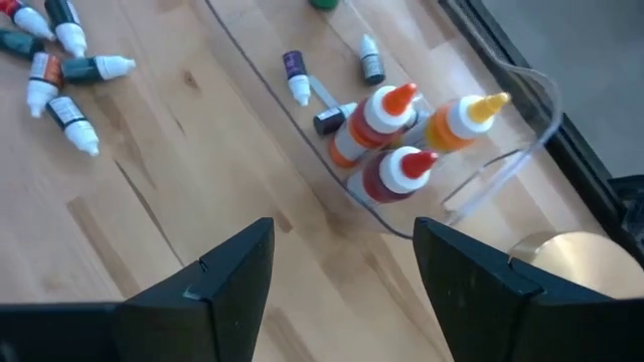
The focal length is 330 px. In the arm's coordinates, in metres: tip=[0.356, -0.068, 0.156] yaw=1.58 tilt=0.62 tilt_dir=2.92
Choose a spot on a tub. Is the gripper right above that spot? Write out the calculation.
Tub: at (483, 172)
Where the gripper would land: (299, 251)
Offset right in the image: about 0.186 m
Offset up in the image: about 0.080 m
Image right, in the arm's axes = (cos(yaw), sin(yaw)) = (cos(1.58), sin(1.58)) = (-0.009, 1.000)
Image up, in the arm's axes = (-sin(yaw), cos(yaw)) = (-1.000, -0.009)
Move = offset right * image right + offset up * image up = 0.186 * (-0.009, 1.000) + 0.080 * (-1.000, -0.009) = (-0.082, 0.185) m
Target = tip + move = (0.356, -0.068) + (-0.082, 0.185) = (0.274, 0.117) m
Length of the move = sqrt((-0.082)^2 + 0.185^2) = 0.202 m
Lined up (within 0.02 m)? 0.202 >= 0.02, so no
